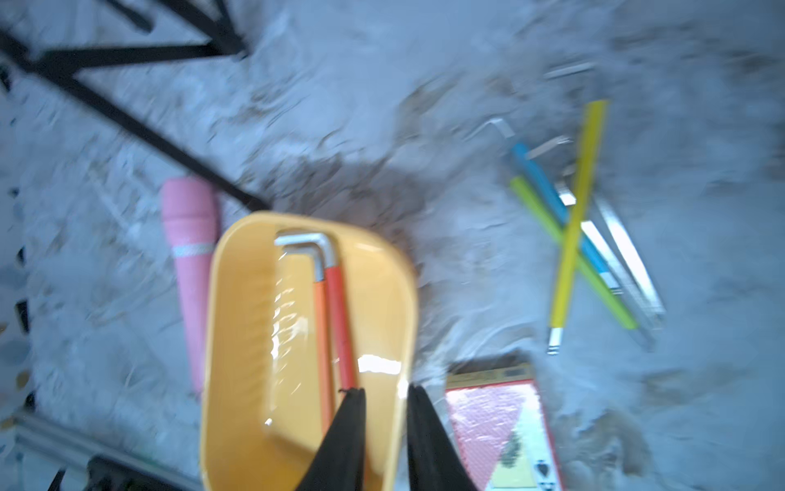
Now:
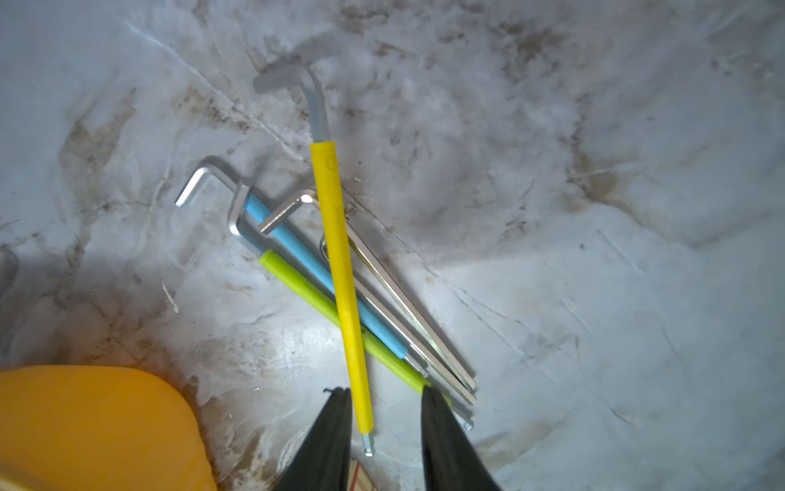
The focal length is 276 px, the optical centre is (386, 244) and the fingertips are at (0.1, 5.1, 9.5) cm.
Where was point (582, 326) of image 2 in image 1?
[772, 277]
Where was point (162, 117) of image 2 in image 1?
[473, 88]
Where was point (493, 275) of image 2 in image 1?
[695, 221]
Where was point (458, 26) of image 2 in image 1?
[696, 49]
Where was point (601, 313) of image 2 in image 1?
out of view
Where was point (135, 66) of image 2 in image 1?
[469, 59]
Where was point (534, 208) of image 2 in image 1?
[740, 173]
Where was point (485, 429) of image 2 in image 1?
[662, 362]
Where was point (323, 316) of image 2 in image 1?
[546, 231]
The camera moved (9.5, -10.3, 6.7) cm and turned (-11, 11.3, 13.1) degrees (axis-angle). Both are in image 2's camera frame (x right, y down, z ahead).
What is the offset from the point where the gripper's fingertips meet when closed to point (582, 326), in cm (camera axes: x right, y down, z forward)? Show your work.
Same point in image 1: (772, 277)
Lens distortion: small
With the camera's turn undone = (772, 277) rotated by (11, -11.3, -13.1) degrees = (644, 156)
Parallax in y = 156 - 326 = -170 px
Pixels from centre = 156 - 244 = -88 px
Depth = (focal length * move down - pixels from centre * move ahead) / parallax = (276 * (-10.3) - (-88) * 6.7) / (-170) = (-2842.8 - (-589.6)) / (-170) = -2253.2 / (-170) = 13.3 cm
Right of the camera: about 9.5 cm
Down from the camera: about 3.7 cm
Offset = (right, down, depth) - fingertips = (9.5, 3.7, 13.3) - (0.1, 5.1, 9.5) = (9.4, -1.4, 3.8) cm
Between the fingers? no
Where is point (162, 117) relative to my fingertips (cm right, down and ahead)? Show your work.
Same point in image 1: (473, 88)
Lens distortion: small
With the camera's turn undone = (473, 88) rotated by (11, -11.3, -13.1) degrees = (377, 3)
Parallax in x = 377 - 162 = 215 px
Pixels from centre = 377 - 386 = -9 px
Depth = (focal length * move right - pixels from centre * move ahead) / parallax = (276 * 9.5 - (-9) * 6.7) / 215 = (2622 - (-60.3)) / 215 = 2682.3 / 215 = 12.5 cm
Right of the camera: about -10.2 cm
Down from the camera: about -5.4 cm
Offset = (right, down, depth) - fingertips = (-10.2, -5.4, 12.5) - (0.1, 5.1, 9.5) = (-10.3, -10.5, 3.0) cm
Between the fingers? no
